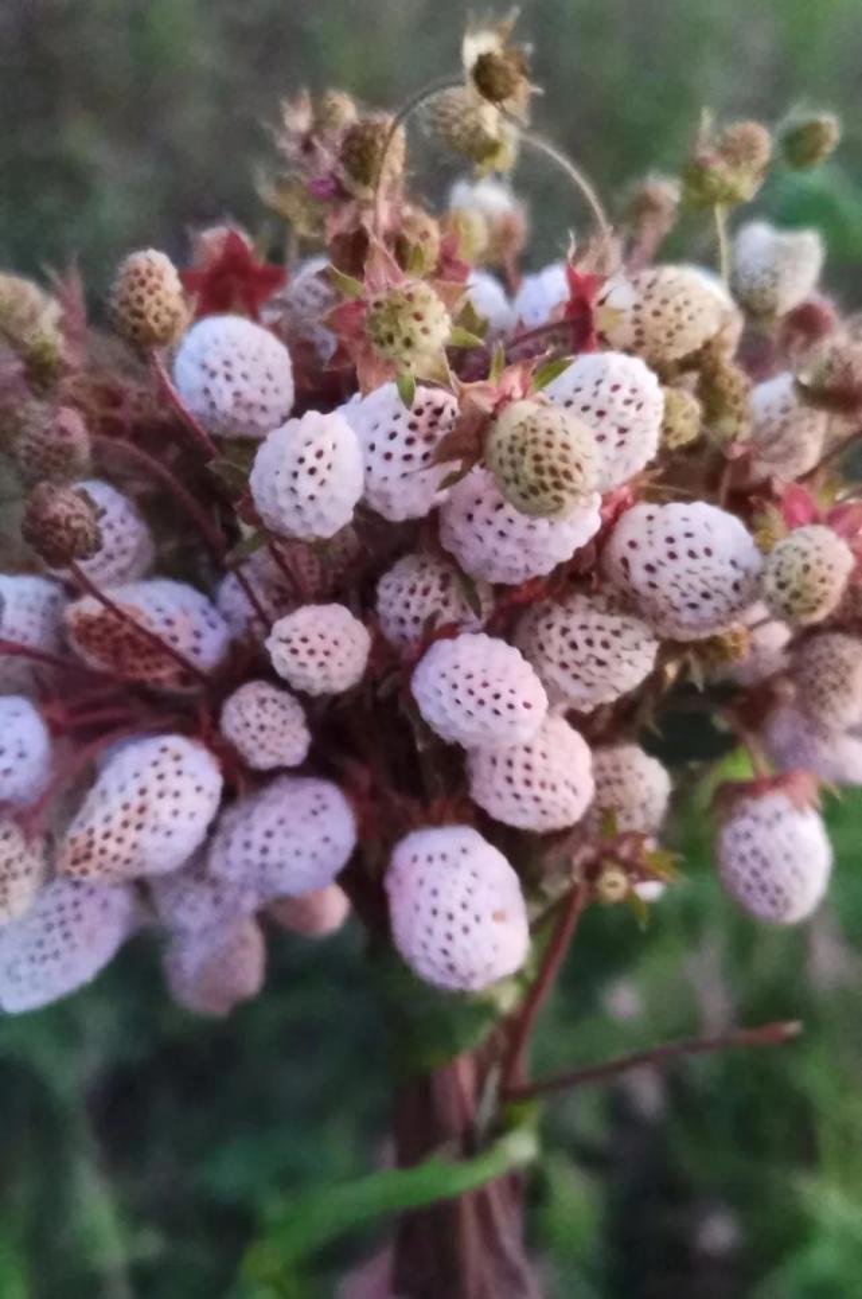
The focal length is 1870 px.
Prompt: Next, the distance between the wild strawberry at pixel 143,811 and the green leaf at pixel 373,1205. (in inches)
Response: 1.9 inches.

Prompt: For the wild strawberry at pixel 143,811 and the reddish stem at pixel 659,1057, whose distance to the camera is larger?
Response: The reddish stem.

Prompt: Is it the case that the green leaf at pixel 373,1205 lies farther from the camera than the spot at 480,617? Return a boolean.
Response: True

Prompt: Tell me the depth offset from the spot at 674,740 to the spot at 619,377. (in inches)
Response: -1.4 inches.

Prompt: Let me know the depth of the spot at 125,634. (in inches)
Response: 5.6 inches.

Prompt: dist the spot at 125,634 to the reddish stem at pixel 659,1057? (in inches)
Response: 2.5 inches.

